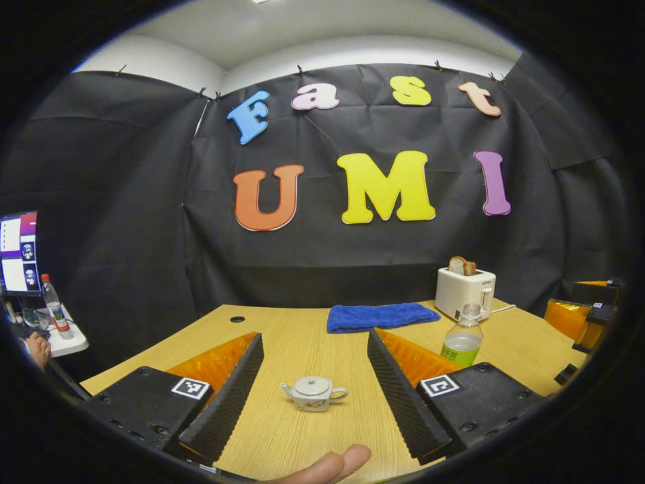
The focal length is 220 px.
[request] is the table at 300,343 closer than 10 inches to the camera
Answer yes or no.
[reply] no
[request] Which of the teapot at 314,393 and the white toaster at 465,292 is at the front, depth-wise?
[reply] The closer one is the teapot.
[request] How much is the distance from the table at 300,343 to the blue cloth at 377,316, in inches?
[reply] Estimated: 9.3 inches.
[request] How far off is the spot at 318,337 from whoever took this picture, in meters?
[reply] Maybe 0.516 meters.
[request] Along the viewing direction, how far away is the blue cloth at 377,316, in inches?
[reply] 22.5 inches, roughly.
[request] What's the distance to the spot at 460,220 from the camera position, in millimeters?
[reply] Approximately 642 millimeters.
